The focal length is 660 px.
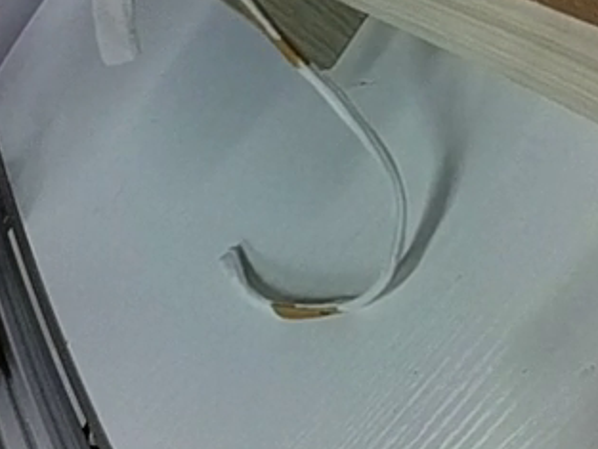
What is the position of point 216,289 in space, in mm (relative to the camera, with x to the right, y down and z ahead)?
(-37, 29, 295)

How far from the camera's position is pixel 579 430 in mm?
185

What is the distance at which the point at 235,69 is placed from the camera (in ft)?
1.078

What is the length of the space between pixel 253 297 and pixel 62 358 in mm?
148

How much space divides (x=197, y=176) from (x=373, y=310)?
125mm

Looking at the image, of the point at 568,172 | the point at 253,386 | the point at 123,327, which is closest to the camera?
the point at 568,172

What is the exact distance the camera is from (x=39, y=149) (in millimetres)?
440

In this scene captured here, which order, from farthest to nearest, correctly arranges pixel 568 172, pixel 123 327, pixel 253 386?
pixel 123 327 → pixel 253 386 → pixel 568 172

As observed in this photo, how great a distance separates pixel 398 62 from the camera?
26.6 cm

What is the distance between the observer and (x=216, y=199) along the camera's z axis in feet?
1.019

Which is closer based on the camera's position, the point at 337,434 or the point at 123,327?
the point at 337,434

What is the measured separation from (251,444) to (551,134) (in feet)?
0.556

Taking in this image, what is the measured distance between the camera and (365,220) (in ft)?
0.837

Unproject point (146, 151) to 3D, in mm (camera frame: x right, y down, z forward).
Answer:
(-85, -39, 356)

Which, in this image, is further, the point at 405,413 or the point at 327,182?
the point at 327,182

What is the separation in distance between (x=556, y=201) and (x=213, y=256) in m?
0.159

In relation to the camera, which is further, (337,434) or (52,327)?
(52,327)

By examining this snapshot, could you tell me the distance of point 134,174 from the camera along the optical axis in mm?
357

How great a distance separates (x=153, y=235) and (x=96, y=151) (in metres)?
0.090

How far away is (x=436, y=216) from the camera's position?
0.236 metres

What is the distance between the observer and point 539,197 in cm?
21.3

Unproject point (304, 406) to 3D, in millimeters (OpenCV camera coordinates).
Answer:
(1, 71, 251)

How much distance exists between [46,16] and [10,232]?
0.630ft
